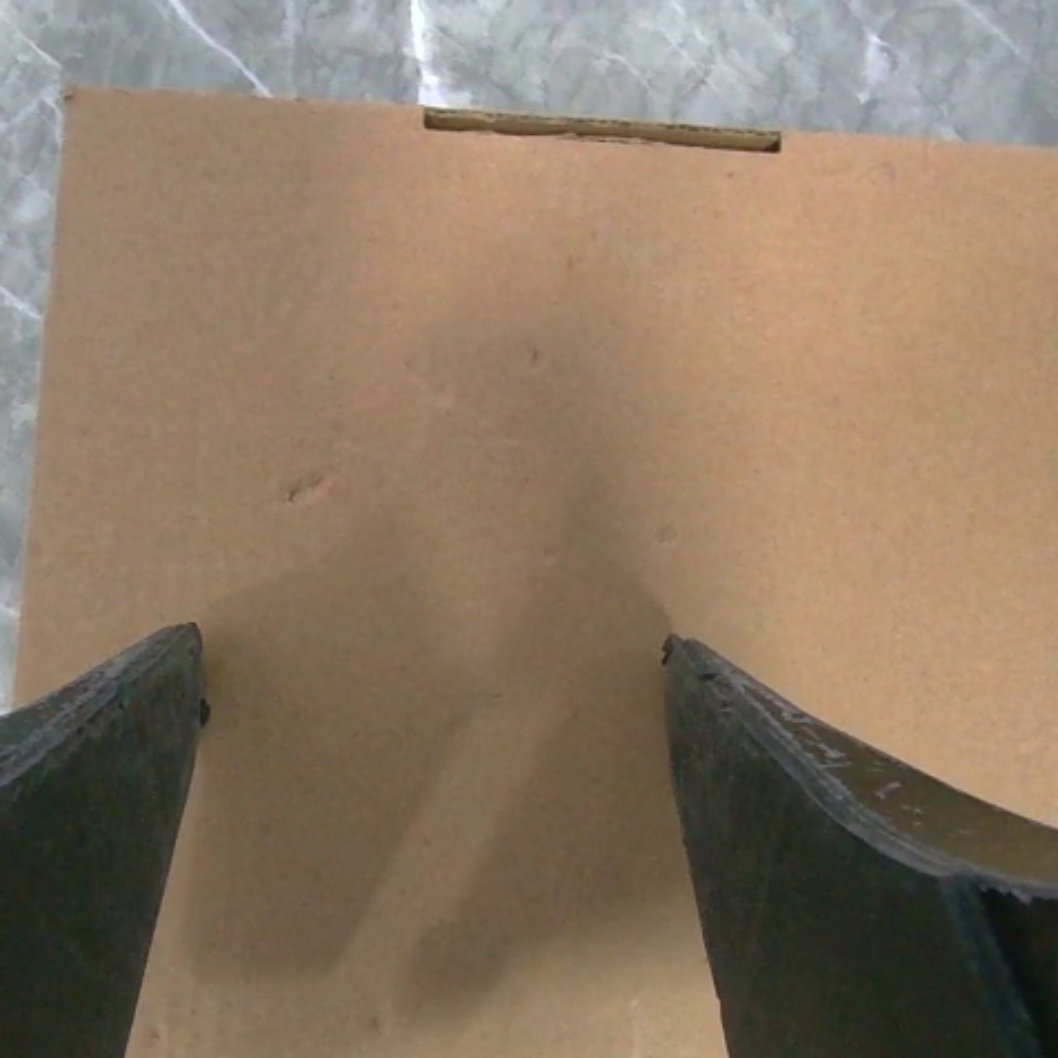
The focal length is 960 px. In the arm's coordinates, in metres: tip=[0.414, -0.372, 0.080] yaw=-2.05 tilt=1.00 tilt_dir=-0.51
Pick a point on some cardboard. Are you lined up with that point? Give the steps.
Cardboard: at (527, 390)
Where the gripper would land, going straight down: (436, 651)
Offset right in the image: about 0.014 m
Offset up in the image: about 0.042 m
Image right, in the arm's axes = (cos(yaw), sin(yaw)) = (cos(-2.05), sin(-2.05)) = (-0.461, -0.887)
Image up, in the arm's axes = (-sin(yaw), cos(yaw)) = (0.887, -0.461)
Move = offset right * image right + offset up * image up = 0.014 * (-0.461, -0.887) + 0.042 * (0.887, -0.461) = (0.031, -0.032) m
Target = tip + move = (0.414, -0.372) + (0.031, -0.032) = (0.445, -0.404) m
Length of the move = sqrt(0.031^2 + (-0.032)^2) = 0.045 m
Lined up (within 0.02 m)? 0.045 >= 0.02, so no
